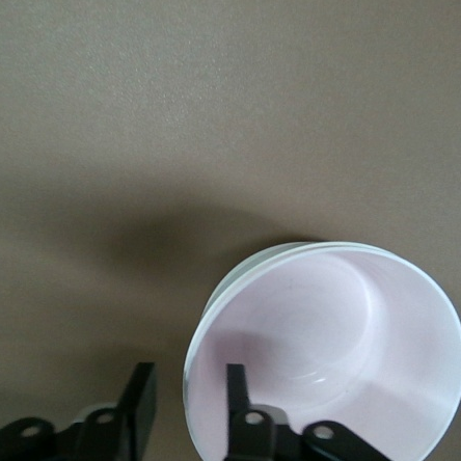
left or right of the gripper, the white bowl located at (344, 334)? Right
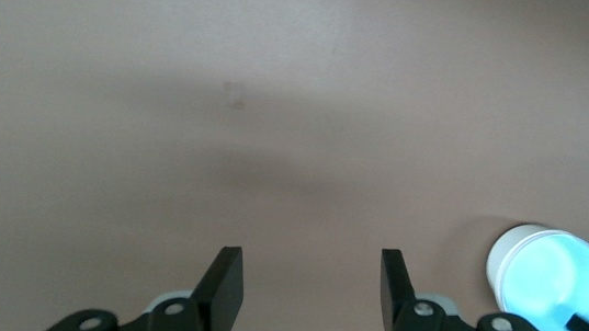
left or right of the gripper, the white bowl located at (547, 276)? Right
